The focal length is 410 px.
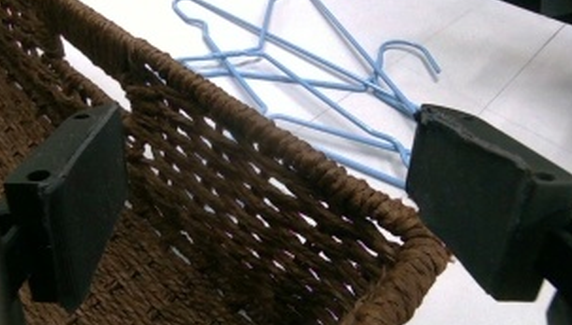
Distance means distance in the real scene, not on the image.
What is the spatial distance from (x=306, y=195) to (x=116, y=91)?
240 mm

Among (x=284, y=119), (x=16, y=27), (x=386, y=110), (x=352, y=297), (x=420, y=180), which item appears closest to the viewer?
(x=420, y=180)

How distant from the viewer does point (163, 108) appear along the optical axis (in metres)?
0.181

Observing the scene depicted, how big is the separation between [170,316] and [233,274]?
3.9 cm

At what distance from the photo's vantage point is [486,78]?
0.423m

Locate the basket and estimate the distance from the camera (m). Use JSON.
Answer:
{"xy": [238, 174], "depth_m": 0.164}

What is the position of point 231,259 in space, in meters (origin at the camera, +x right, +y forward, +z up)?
(-0.027, 0.195, -0.047)

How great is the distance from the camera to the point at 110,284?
0.682 feet

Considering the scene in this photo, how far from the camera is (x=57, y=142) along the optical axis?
8.0 centimetres

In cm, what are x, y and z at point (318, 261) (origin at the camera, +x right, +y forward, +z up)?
(1.1, 15.2, -3.6)

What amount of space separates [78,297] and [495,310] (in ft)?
0.783

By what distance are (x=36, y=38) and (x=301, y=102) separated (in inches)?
7.95

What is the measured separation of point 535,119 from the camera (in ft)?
1.265

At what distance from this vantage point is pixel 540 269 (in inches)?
3.29

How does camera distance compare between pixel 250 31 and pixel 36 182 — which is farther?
pixel 250 31

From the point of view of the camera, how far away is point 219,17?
1.405 feet

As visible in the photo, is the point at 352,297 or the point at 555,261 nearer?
the point at 555,261

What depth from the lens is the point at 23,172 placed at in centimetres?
6.9
